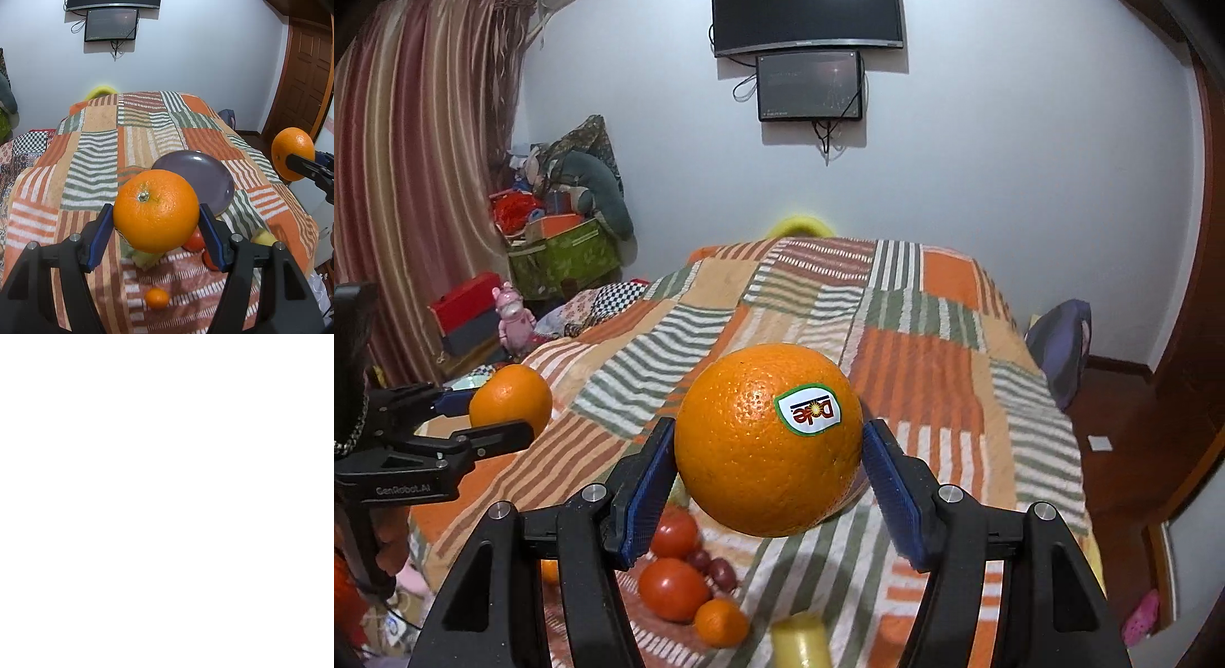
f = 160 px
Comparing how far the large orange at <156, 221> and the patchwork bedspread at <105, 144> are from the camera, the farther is the patchwork bedspread.
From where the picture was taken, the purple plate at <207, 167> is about 0.386 m away.
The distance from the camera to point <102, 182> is 0.333 m.
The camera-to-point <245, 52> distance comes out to 1.239 m.
